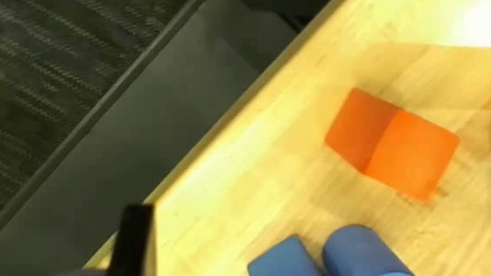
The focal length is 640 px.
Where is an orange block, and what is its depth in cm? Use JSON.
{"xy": [400, 150], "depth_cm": 31.2}
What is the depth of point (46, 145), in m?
1.448
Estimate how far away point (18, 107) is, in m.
1.416
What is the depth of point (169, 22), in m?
1.410
